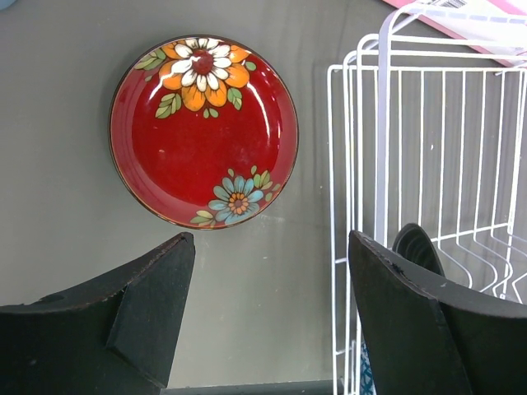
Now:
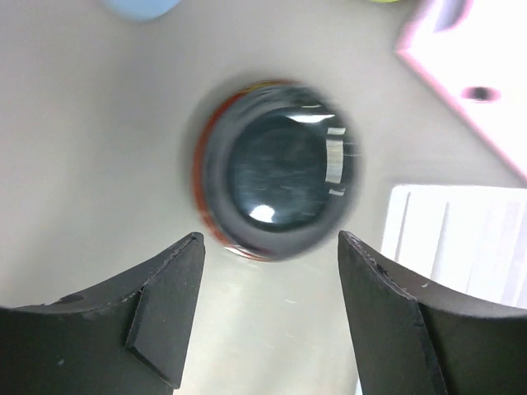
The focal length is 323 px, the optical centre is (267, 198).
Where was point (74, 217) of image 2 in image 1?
[9, 233]
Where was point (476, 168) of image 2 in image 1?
[433, 67]
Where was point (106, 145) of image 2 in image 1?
[13, 154]
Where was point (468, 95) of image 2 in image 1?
out of view
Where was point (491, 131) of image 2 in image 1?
[436, 21]
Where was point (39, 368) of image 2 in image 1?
on the gripper
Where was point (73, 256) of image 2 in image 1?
[23, 270]
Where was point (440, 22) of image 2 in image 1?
out of view
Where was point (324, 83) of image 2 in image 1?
[226, 23]
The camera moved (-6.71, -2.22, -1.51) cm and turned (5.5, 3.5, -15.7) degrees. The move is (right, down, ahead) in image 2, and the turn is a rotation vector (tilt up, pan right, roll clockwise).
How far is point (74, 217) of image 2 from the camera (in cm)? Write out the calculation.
Same point in image 1: (9, 233)
Lens distortion: small
Without the rotation = (9, 233) rotated by (-5.5, -3.5, 15.7) degrees = (-30, 188)
Parallax in x = -30 - 74 = -104 px
Pixels from centre = -30 - 267 = -297 px
Depth = (focal length × move right - pixels from centre × move ahead) / parallax = (323 × (-6.71) - (-297) × (-1.51)) / (-104) = (-2167.33 - 448.47) / (-104) = -2615.8 / (-104) = 25.2 cm
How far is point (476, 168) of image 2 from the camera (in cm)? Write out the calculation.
Same point in image 1: (433, 67)
Lens distortion: small
Without the rotation = (433, 67) rotated by (-5.5, -3.5, 15.7) degrees = (428, 149)
Parallax in x = 428 - 476 = -48 px
Pixels from centre = 428 - 267 = 161 px
Depth = (focal length × move right - pixels from centre × move ahead) / parallax = (323 × (-6.71) - 161 × (-1.51)) / (-48) = (-2167.33 - (-243.11)) / (-48) = -1924.22 / (-48) = 40.1 cm
